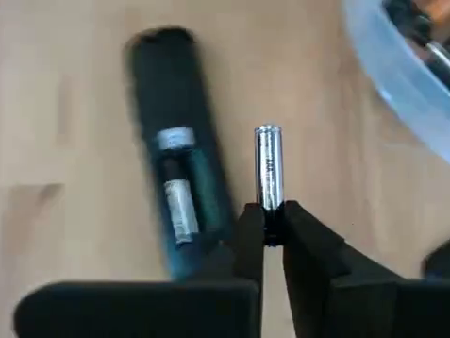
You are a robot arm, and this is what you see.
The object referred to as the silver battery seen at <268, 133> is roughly 29mm long.
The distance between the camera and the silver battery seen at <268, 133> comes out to 107mm.
